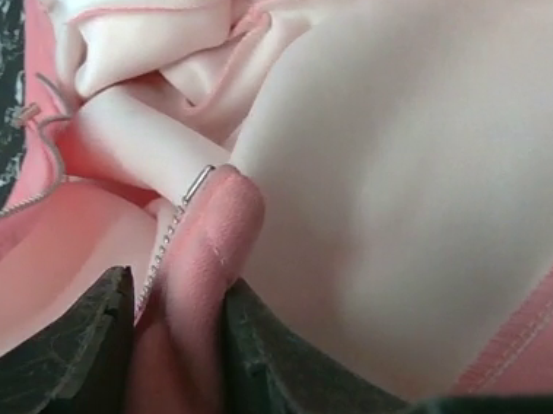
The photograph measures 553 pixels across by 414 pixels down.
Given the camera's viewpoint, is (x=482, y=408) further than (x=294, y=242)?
No

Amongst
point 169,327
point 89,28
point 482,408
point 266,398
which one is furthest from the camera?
point 89,28

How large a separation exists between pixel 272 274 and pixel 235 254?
54mm

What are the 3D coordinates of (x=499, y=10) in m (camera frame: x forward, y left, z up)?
(0.209, -0.069, 0.062)

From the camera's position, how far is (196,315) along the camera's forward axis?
0.12 meters

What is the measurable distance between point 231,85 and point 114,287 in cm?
22.2

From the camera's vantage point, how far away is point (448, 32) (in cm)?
21.3

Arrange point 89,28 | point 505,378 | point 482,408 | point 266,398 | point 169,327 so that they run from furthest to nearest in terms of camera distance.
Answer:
point 89,28 > point 505,378 > point 169,327 > point 266,398 > point 482,408

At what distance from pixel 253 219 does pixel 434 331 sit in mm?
77

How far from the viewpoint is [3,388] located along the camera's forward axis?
0.241 feet

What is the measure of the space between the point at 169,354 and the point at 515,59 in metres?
0.14

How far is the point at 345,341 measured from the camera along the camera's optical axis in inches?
7.22

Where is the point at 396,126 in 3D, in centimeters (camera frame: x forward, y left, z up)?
(20.6, -3.7, 2.6)

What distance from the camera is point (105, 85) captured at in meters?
0.38

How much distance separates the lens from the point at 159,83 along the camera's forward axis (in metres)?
0.37

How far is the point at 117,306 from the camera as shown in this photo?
0.11 meters

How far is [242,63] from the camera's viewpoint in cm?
32.7

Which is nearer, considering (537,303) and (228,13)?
(537,303)

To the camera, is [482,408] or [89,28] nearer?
[482,408]

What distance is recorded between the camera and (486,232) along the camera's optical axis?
187mm

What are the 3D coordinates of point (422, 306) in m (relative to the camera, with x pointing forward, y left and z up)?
(0.184, -0.040, -0.028)

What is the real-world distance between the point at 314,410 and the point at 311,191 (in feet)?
0.42
